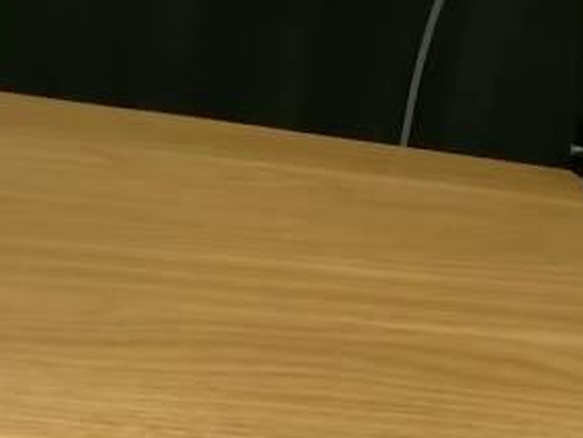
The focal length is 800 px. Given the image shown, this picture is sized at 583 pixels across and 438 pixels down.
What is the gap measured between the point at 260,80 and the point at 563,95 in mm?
260

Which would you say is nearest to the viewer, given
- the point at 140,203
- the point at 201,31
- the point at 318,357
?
the point at 318,357

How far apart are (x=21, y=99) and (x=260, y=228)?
0.23 meters

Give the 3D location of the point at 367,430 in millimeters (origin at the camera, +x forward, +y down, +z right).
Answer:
(332, 90, 32)

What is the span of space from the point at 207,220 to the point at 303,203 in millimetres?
67

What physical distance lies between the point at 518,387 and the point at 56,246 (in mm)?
247

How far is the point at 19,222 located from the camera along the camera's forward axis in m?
0.45

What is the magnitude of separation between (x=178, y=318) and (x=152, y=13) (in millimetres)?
361

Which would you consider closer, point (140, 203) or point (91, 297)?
point (91, 297)

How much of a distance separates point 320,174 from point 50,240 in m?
0.20

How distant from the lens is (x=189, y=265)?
0.43 m

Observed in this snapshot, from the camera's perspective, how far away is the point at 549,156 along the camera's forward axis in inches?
28.04

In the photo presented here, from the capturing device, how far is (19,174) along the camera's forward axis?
1.623 feet

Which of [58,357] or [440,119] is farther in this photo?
[440,119]

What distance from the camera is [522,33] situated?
667 mm

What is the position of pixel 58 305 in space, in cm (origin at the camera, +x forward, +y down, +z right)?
(38.4, 4.2, -11.0)

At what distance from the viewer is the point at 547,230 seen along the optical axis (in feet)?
1.73

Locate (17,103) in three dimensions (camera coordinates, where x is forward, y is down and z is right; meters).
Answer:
(0.590, -0.081, -0.194)

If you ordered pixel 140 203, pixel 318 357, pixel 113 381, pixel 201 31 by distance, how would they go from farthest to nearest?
pixel 201 31, pixel 140 203, pixel 318 357, pixel 113 381

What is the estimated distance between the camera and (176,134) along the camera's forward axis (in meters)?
0.58

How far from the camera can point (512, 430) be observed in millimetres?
343

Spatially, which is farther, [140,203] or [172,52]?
[172,52]

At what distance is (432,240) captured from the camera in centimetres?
49.3
